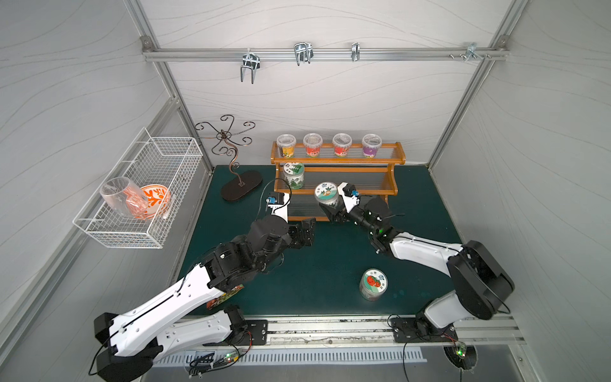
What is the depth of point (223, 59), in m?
0.82
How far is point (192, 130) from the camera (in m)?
1.07
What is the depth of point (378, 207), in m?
0.66
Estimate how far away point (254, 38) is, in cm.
80.0
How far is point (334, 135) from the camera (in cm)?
84.3
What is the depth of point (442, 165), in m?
1.23
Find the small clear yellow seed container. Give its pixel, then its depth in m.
(286, 142), 0.828 m
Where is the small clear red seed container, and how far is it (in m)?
(312, 142), 0.837 m
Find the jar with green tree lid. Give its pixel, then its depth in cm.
(294, 171), 89.5 cm
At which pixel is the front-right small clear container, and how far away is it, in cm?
(371, 142), 84.2 cm
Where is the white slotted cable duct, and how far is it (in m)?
(305, 354), 0.715 m
